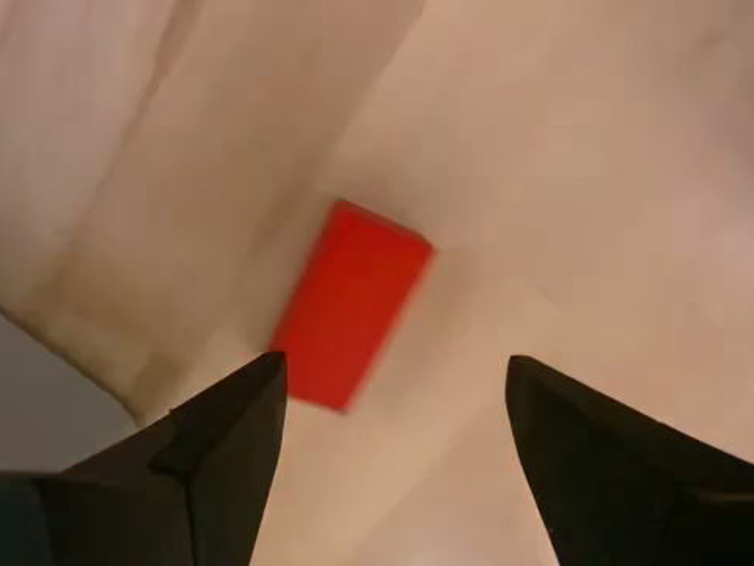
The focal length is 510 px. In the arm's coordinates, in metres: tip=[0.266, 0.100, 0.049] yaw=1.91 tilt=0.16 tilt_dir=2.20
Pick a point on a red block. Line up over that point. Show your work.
Red block: at (369, 258)
Going straight down, the gripper lands at: (361, 303)
Offset right in the picture ≈ 0.002 m
Offset up in the picture ≈ 0.014 m
Picture right, in the arm's axes = (cos(yaw), sin(yaw)) = (cos(1.91), sin(1.91)) = (-0.333, 0.943)
Picture up, in the arm's axes = (-sin(yaw), cos(yaw)) = (-0.943, -0.333)
Move = offset right × picture right + offset up × picture up = 0.002 × (-0.333, 0.943) + 0.014 × (-0.943, -0.333) = (-0.014, -0.003) m
New position = tip + move = (0.266, 0.100) + (-0.014, -0.003) = (0.252, 0.097) m
Length of the move = √((-0.014)² + (-0.003)²) = 0.014 m
Lined up before the move (within 0.02 m)? 0.014 < 0.02, so yes
